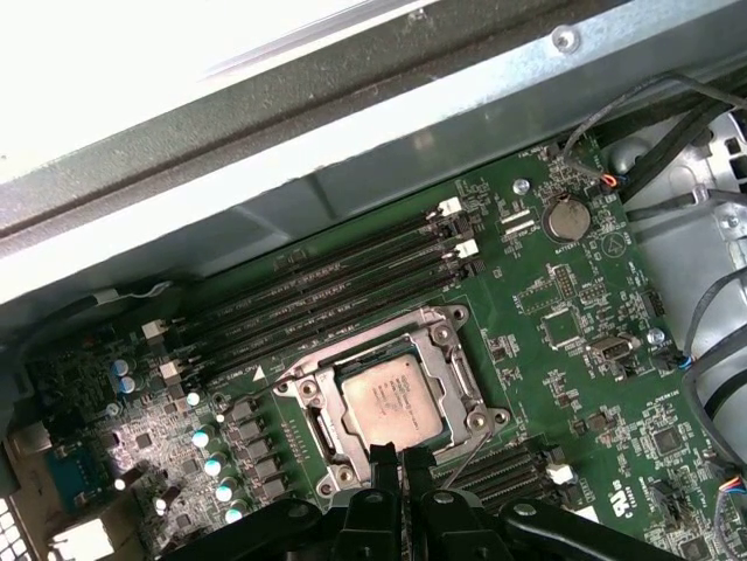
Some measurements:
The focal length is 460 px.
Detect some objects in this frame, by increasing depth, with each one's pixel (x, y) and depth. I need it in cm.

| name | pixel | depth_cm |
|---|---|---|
| silver screw | [565, 39] | 7.8 |
| silver screw | [524, 510] | 10.2 |
| black cable | [714, 359] | 19.5 |
| black cable | [713, 92] | 20.7 |
| cylindrical capacitor | [215, 463] | 22.0 |
| cylindrical capacitor | [200, 438] | 22.1 |
| cylindrical capacitor | [227, 489] | 22.1 |
| cylindrical capacitor | [127, 478] | 22.2 |
| cylindrical capacitor | [237, 510] | 22.3 |
| cylindrical capacitor | [167, 498] | 22.4 |
| black memory slot | [335, 293] | 22.5 |
| black memory slot | [265, 303] | 22.6 |
| silver screw | [521, 187] | 22.6 |
| silver screw | [655, 337] | 22.7 |
| green motherboard | [538, 270] | 22.8 |
| black cable | [706, 299] | 23.4 |
| black cable | [725, 388] | 23.4 |

